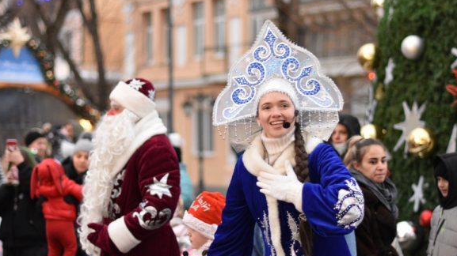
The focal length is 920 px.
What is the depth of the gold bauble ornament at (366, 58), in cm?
840.6
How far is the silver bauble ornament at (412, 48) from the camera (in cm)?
762.9
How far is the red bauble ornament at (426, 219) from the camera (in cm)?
731.4
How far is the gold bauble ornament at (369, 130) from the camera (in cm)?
809.4
